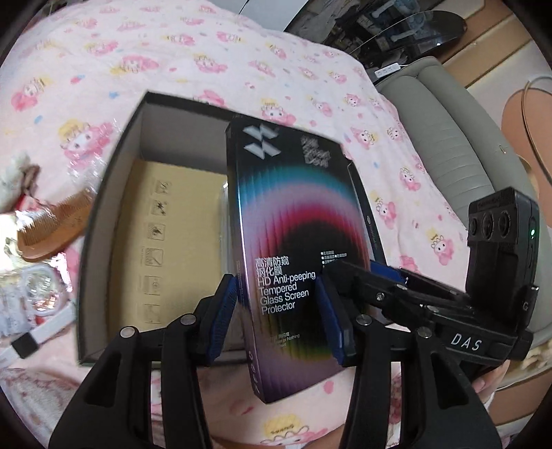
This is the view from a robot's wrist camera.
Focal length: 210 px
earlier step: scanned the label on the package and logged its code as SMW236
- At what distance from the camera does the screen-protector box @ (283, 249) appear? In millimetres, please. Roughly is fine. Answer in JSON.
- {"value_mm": 112}
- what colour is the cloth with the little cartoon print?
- it's pale pink, nearly white, with pink cartoon figures.
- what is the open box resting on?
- the open box is resting on the cloth with the cartoon print.
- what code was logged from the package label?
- SMW236
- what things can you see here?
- black gripper, dark printed box, open box, cartoon-print cloth, grey cushioned seat, small trinkets
